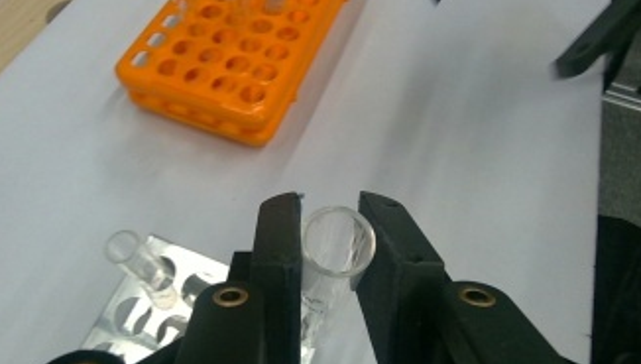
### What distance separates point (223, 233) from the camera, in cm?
I'd say 29.8 centimeters.

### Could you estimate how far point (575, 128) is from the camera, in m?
The camera is 0.372 meters from point (575, 128).

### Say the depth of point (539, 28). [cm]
About 43.2 centimeters from the camera.

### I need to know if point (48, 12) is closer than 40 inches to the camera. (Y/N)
Y.

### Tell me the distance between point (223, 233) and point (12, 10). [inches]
The distance is about 14.1 inches.

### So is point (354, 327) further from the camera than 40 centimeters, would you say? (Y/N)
N.

